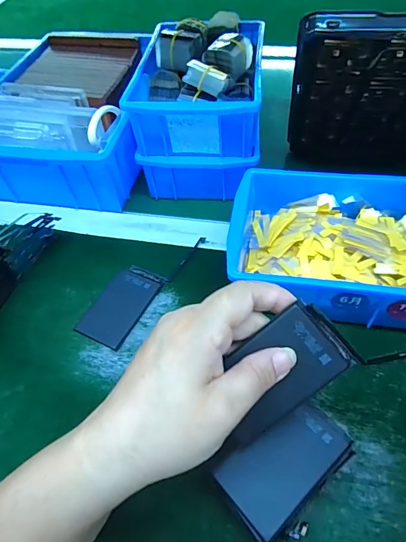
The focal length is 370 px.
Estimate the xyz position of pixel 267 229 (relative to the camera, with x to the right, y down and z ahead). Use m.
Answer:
(0.064, -0.040, 0.364)

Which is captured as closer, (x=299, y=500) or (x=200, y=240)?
(x=299, y=500)

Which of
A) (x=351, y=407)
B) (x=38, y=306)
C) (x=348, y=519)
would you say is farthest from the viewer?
(x=38, y=306)

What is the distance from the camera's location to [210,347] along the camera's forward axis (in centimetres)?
17.5

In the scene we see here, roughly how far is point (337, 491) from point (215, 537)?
87 mm

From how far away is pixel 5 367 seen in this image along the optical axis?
0.321m

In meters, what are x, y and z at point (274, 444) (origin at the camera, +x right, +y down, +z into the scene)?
(0.045, 0.110, 0.237)

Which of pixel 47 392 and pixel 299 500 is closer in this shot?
pixel 299 500

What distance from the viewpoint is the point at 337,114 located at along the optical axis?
383 mm

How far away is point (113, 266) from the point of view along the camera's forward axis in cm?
38.2

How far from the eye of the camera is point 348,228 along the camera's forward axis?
0.352 m

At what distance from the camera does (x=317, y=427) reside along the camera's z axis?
242 millimetres

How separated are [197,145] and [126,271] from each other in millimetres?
147

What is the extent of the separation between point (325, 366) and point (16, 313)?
11.31 inches

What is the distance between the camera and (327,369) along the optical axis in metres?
0.206

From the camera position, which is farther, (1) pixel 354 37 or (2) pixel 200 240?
(2) pixel 200 240

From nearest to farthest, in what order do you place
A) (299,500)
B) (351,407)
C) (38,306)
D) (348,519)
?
(299,500) → (348,519) → (351,407) → (38,306)

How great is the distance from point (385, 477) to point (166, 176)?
0.338 metres

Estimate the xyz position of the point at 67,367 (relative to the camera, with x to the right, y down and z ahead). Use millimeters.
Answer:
(-116, 82, 321)

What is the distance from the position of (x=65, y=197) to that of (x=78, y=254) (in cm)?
7.8

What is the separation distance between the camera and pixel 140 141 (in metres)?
0.385

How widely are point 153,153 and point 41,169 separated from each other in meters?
0.120

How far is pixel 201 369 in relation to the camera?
0.561ft
